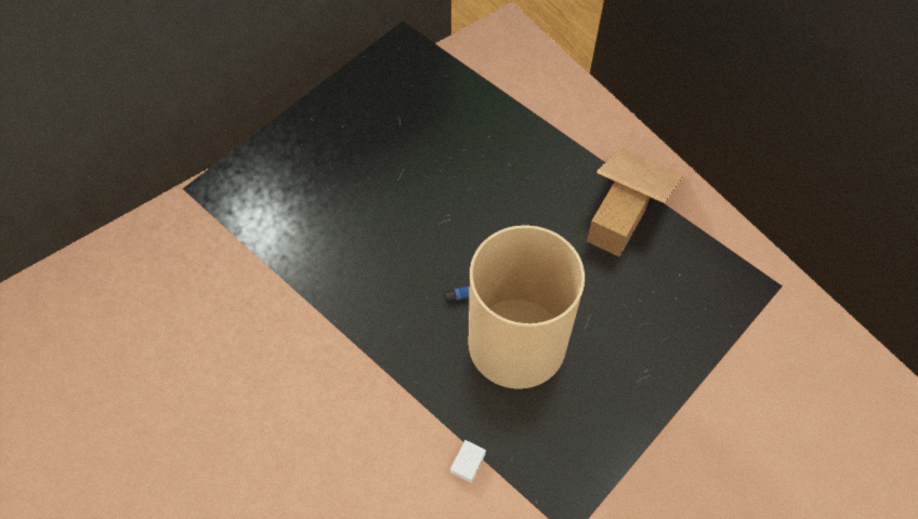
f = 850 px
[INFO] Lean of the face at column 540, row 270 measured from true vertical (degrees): 0
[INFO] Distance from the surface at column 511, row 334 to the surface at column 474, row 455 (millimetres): 150
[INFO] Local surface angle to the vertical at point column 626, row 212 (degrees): 90
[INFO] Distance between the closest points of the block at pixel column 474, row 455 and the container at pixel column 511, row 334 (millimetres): 75
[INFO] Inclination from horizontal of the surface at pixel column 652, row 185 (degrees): 34
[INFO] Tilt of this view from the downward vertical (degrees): 30
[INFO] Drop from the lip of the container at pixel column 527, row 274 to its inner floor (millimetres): 155
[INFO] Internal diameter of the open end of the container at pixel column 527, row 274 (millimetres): 103
